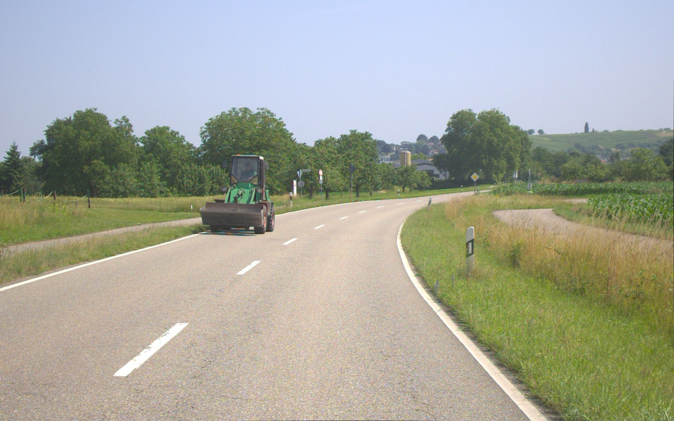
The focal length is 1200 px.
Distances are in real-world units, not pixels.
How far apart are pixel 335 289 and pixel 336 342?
6.57 meters

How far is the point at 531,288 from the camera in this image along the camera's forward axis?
1811cm

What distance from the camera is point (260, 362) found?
11036 mm

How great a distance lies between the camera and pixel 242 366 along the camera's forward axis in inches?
424

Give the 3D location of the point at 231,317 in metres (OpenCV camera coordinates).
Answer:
(-1.26, 1.36, 14.75)

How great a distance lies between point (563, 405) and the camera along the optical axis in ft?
27.9

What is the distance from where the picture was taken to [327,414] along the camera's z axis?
27.7 ft

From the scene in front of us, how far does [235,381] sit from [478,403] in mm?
2029

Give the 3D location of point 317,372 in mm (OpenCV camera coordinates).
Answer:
(-149, 1448, 10548)

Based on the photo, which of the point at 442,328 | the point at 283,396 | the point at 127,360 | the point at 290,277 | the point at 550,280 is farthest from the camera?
the point at 290,277

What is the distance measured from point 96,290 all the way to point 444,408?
986cm

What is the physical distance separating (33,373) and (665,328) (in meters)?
6.41

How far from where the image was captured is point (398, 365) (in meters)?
11.1

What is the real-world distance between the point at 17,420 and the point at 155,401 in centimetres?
124

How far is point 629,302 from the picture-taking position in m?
14.2

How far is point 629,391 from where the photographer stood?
8318mm

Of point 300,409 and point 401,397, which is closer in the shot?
point 300,409

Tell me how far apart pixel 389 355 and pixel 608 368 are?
252 centimetres

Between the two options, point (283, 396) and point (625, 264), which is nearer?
point (283, 396)

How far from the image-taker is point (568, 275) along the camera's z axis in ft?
59.5

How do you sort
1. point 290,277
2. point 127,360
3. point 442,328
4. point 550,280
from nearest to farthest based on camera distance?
point 127,360 < point 442,328 < point 550,280 < point 290,277

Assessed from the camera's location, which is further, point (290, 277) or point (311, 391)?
point (290, 277)

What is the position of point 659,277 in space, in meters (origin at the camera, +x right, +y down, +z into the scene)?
(3.73, 0.81, 13.81)
